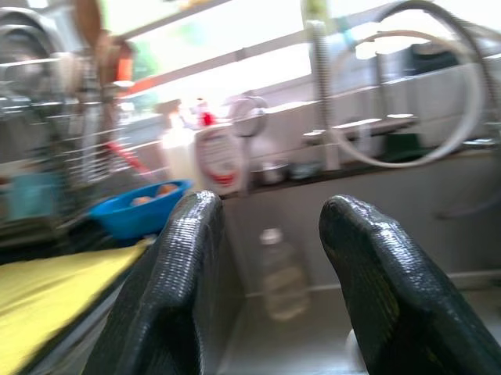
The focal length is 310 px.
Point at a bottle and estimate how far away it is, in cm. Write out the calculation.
Pixel: (282, 273)
Endpoints: (279, 228), (288, 319)
Apparent span = sqrt((288 - 279)**2 + (319 - 228)**2) = 91 px
Real span ~ 16.1 cm
Depth = focal length * real span / apparent span = 310 * 16.1 / 91 = 54.8 cm
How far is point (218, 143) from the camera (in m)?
0.57
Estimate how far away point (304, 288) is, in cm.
55.3
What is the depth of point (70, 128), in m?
0.53
